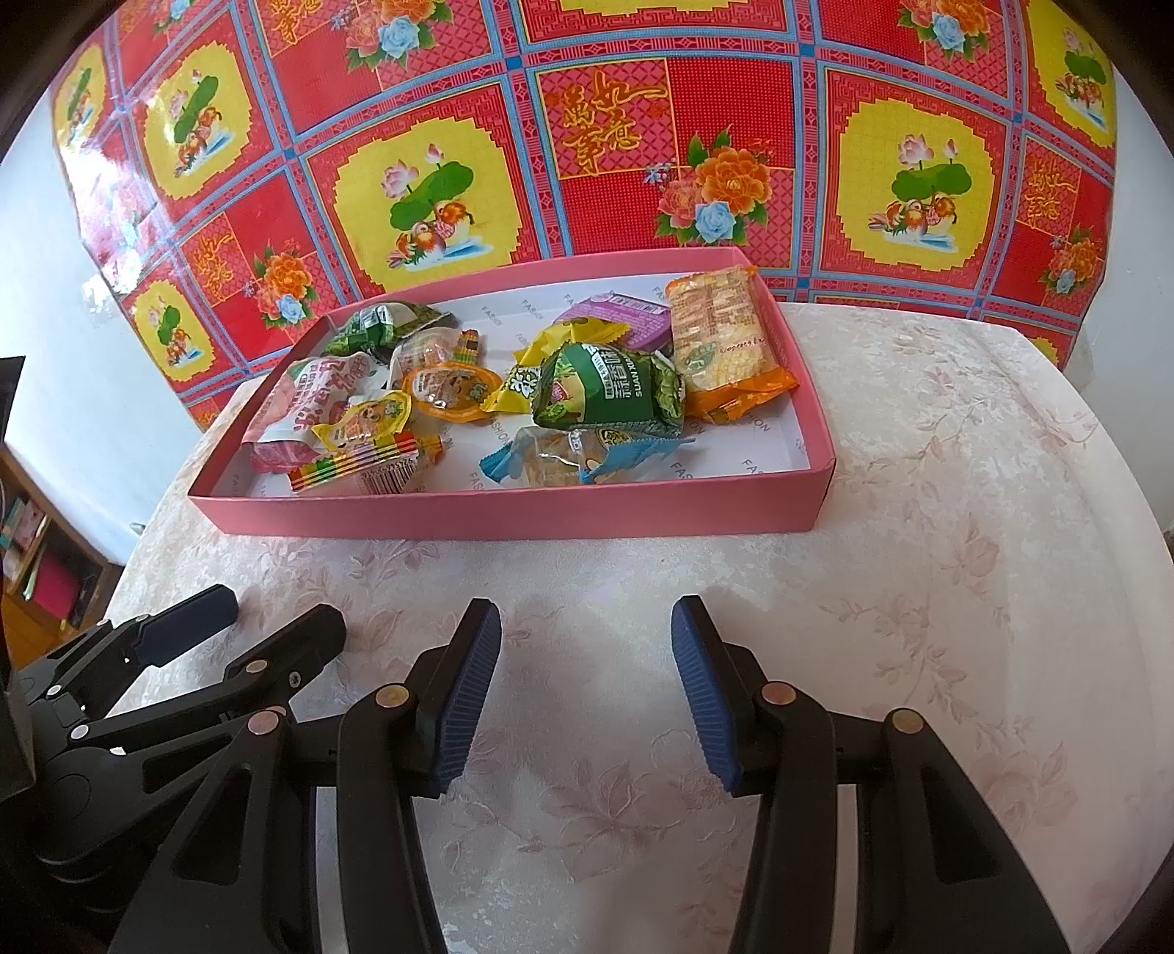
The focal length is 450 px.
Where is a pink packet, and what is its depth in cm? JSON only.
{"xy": [650, 323], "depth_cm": 19.6}
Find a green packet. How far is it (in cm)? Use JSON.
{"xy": [588, 385], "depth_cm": 14.3}
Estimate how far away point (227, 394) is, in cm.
32.4
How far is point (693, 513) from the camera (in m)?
0.133
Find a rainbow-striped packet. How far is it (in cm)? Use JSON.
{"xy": [385, 461], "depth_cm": 14.4}
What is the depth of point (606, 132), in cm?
17.8
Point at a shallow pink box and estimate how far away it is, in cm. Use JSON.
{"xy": [780, 501], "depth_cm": 12.6}
